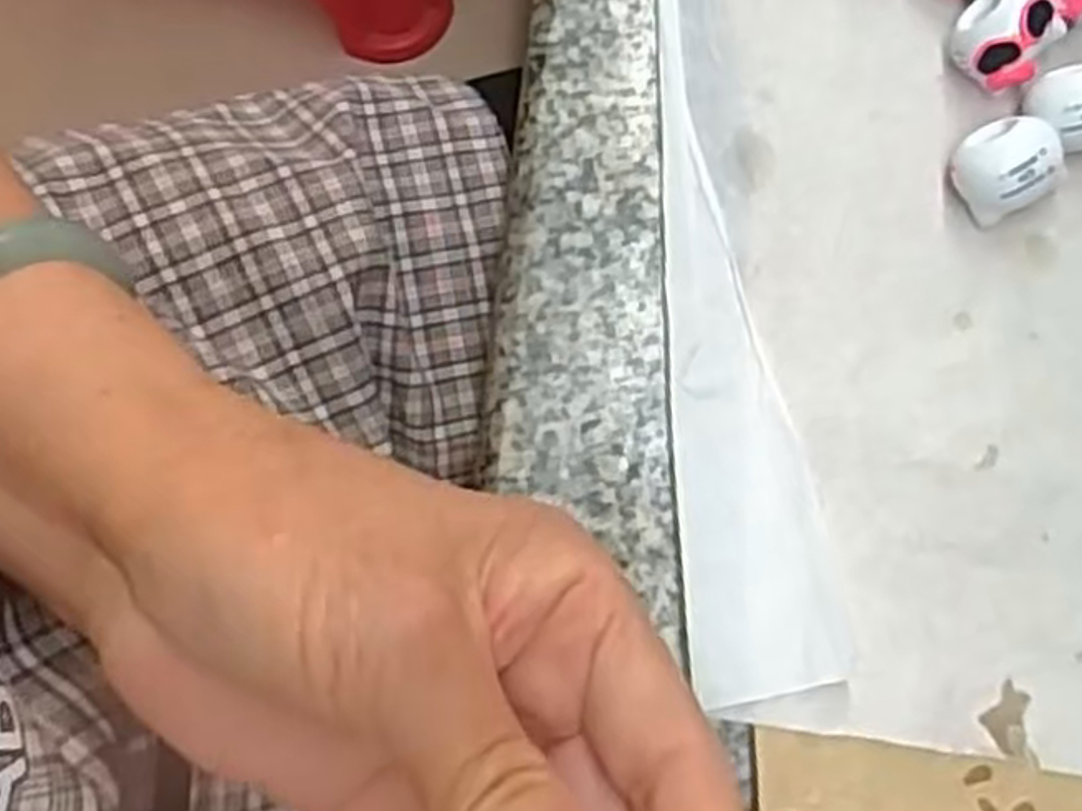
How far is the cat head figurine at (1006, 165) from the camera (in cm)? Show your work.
Opposite edges: (952, 192), (1059, 135)
Actual size ≈ 3.0 cm
Apparent size = √((1059 - 952)² + (192 - 135)²) = 121 px
Focal length ≈ 1160 px
Depth = focal length · actual size / apparent size = 1160 · 3.0 / 121 = 28.8 cm
